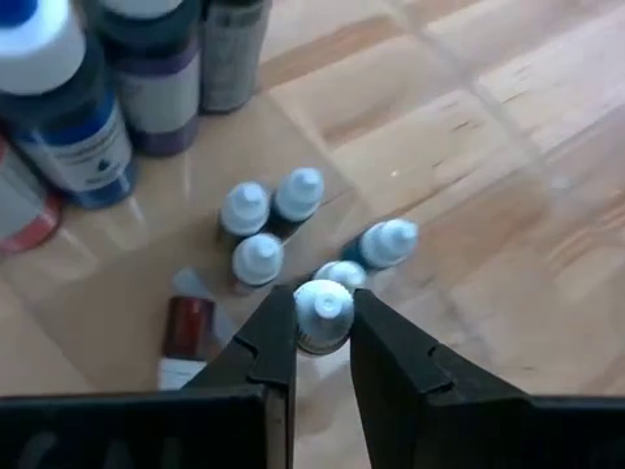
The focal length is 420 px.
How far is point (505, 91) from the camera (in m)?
0.254
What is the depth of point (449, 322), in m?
0.208
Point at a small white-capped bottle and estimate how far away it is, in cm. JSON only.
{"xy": [379, 249], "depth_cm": 16.6}
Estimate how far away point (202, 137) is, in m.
0.203
